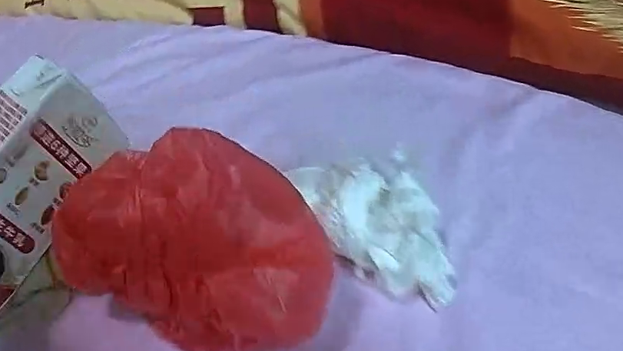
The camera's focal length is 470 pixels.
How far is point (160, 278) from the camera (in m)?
0.145
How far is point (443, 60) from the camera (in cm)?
33.1
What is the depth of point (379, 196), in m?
0.176
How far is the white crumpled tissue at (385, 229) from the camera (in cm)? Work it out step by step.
Actual size ≈ 6.9 cm
Opposite edges: (343, 163), (436, 307)
Size in pixels = √((436 - 343)² + (307 - 163)²) = 171 px
Distance from the camera = focal length · actual size / size in pixels = 470 · 6.9 / 171 = 19.0 cm
